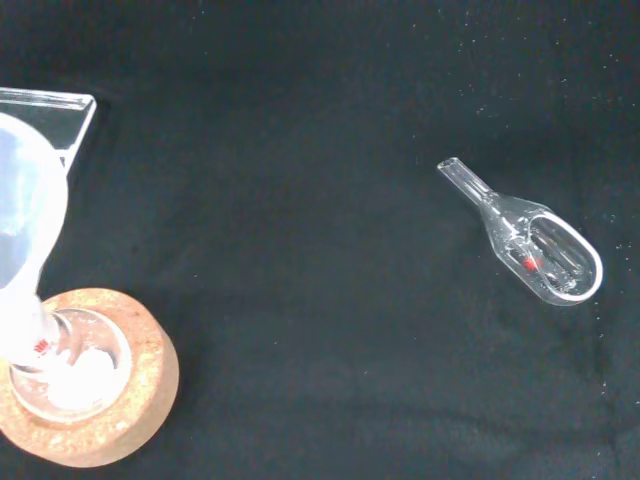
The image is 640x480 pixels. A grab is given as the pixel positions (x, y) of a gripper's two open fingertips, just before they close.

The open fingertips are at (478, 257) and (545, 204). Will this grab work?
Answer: Yes

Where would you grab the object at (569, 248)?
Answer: [[462, 261], [551, 193]]

